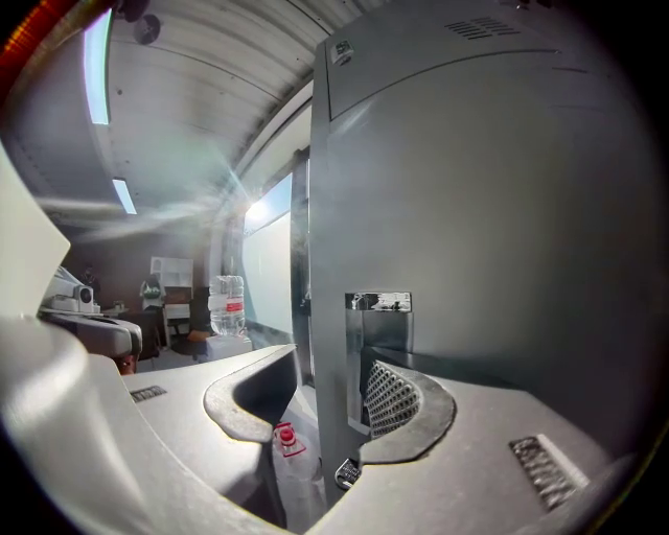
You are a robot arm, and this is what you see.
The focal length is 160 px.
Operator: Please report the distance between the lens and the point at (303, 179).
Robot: 1.35 m
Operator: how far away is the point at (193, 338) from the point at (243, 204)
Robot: 2.16 m
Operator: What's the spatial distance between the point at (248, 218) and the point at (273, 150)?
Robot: 1.28 m
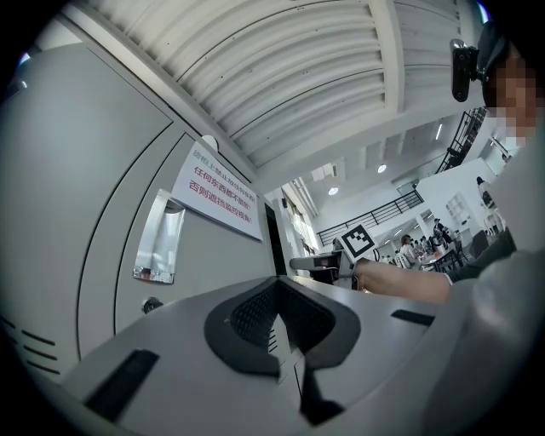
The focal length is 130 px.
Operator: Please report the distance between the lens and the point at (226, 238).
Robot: 0.21 m
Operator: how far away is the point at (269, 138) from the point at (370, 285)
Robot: 1.46 m
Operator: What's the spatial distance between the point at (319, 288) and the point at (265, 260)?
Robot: 0.22 m
